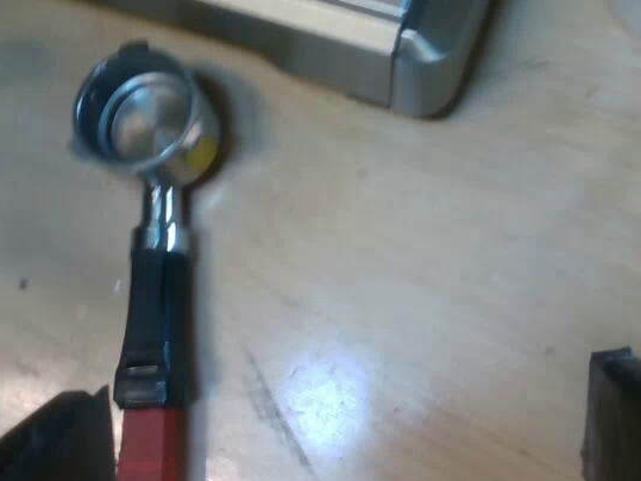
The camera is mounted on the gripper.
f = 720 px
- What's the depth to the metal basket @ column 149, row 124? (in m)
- 0.346 m
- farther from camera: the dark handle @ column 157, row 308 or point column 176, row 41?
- Point column 176, row 41
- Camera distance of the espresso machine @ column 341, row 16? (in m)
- 0.298 m
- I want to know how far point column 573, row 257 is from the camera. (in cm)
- 31.5 cm
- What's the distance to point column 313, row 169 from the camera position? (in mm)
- 345 mm
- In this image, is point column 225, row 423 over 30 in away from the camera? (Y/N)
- N
